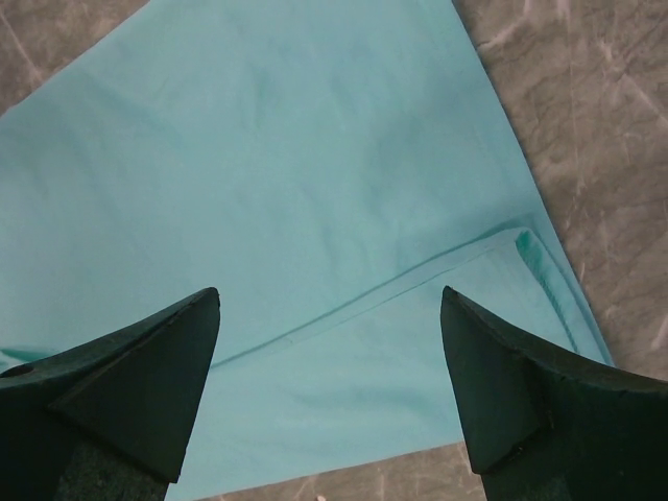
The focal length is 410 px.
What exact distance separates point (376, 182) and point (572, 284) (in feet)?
0.402

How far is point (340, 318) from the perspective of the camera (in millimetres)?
269

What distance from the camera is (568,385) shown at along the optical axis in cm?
6.5

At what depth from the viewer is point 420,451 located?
0.270 meters

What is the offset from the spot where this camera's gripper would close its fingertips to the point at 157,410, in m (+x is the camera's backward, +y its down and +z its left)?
(0.049, 0.022, 0.040)

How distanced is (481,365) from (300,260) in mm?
180

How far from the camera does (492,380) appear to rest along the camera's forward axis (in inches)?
3.81

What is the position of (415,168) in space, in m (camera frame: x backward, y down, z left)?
(-0.236, -0.046, -0.042)

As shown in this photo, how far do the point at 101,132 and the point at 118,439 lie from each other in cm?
28.6

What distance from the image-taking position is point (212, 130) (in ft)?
0.897

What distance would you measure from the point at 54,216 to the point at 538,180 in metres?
0.361

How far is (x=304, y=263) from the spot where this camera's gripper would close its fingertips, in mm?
123

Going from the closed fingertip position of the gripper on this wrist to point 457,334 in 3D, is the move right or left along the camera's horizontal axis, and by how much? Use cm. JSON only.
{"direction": "right", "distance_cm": 4.1}

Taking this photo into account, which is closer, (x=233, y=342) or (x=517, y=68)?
(x=517, y=68)

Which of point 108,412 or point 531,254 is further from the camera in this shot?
point 531,254

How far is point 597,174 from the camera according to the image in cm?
20.8

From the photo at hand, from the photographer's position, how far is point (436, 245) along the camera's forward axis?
0.241 m

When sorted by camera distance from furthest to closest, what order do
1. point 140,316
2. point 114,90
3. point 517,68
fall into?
point 140,316
point 114,90
point 517,68

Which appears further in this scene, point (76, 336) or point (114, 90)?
point (76, 336)

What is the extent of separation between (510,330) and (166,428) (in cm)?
9.1

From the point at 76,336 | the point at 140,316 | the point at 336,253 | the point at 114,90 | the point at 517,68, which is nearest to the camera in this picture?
the point at 517,68

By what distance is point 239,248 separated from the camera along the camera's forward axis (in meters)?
0.284

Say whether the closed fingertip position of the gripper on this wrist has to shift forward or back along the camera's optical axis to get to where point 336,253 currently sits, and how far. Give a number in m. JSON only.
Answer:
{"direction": "forward", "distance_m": 0.112}

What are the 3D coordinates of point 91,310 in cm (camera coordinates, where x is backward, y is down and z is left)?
(-34.2, 5.2, 21.0)

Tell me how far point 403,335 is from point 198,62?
0.221 metres

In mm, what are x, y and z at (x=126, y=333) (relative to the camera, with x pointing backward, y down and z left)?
(-100, 21, 53)

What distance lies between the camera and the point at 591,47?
0.199m
